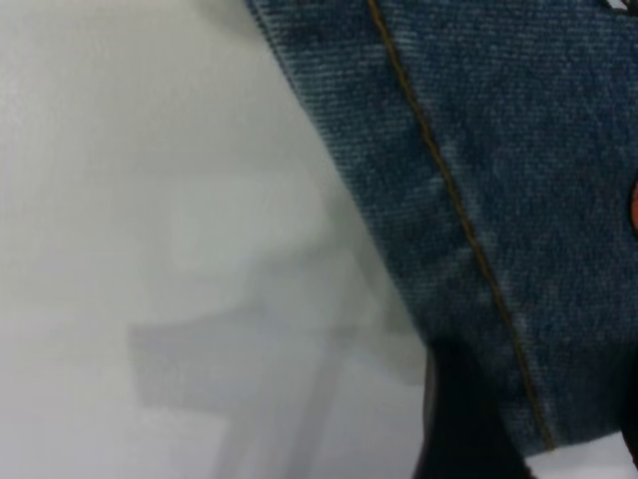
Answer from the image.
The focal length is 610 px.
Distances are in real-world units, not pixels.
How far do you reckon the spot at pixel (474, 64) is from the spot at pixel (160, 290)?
That's roughly 7.8 centimetres.
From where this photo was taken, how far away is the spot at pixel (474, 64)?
11.2 centimetres or so.
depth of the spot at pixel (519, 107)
It's 11.4 centimetres away.
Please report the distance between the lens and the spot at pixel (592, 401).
12.5 centimetres or so.
